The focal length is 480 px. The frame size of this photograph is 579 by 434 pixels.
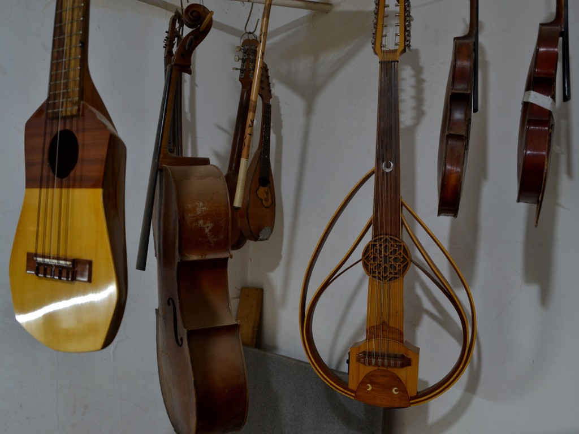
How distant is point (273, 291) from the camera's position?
2.14m

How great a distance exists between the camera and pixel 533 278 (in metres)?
1.43

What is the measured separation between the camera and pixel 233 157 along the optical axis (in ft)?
5.93

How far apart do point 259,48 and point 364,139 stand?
0.59 meters

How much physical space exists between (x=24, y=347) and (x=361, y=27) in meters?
1.65

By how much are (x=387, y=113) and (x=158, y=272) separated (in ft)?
2.55

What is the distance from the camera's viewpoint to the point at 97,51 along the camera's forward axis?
5.65ft

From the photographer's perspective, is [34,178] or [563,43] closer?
[34,178]

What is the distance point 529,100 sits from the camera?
110 centimetres

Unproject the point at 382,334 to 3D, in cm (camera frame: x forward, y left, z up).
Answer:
(132, -25, -32)

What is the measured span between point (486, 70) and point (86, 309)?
1355 millimetres

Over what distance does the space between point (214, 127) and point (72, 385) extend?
1135mm

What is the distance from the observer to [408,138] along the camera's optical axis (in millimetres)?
1702

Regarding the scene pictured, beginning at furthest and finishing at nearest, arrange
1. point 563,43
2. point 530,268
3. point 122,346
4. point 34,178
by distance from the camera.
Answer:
point 122,346, point 530,268, point 563,43, point 34,178

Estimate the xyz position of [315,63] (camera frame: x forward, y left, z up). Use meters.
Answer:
(2.02, -0.11, 0.64)

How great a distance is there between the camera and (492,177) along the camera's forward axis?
1513 millimetres

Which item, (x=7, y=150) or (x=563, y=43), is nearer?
(x=563, y=43)

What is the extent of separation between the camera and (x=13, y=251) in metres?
0.96

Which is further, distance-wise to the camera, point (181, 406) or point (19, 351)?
point (19, 351)

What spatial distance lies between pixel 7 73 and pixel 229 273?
1.14m

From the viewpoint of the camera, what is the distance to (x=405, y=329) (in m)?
1.68

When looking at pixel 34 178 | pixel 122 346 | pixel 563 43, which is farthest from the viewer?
pixel 122 346

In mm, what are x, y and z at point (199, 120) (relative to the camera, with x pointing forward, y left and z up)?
(2027, 379, 405)
